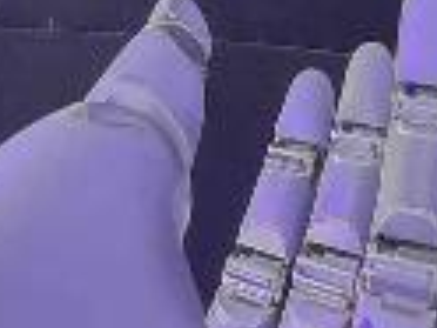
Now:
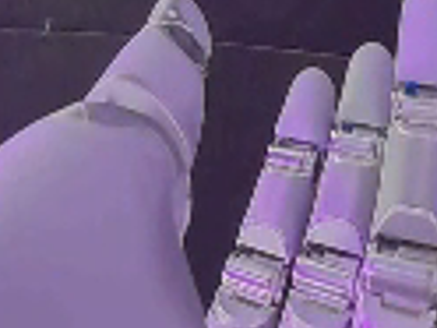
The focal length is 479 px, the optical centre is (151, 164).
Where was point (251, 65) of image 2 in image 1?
[251, 65]
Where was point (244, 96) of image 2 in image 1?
[244, 96]
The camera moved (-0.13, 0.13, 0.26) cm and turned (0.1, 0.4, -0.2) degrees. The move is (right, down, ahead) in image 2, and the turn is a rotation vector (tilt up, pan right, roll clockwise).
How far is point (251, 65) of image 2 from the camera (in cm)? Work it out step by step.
In image 1: (251, 65)
Lens distortion: too large to triangulate
Depth: about 70.7 cm
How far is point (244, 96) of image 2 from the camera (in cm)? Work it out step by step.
In image 1: (244, 96)
Lens distortion: too large to triangulate
Depth: about 70.2 cm
